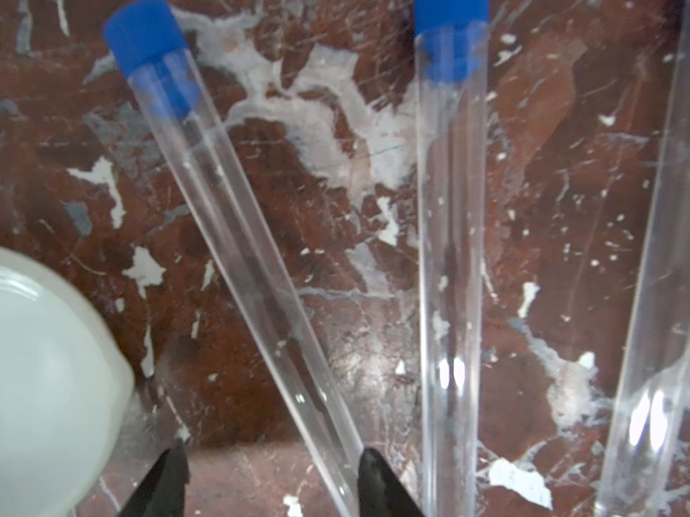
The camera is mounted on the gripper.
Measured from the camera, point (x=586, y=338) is 134 mm away.
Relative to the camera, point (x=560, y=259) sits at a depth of 126 mm.
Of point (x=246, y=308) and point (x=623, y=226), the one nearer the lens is point (x=246, y=308).
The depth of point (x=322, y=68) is 97 mm.
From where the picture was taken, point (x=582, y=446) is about 144 mm away.
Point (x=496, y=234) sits 119 mm from the camera.
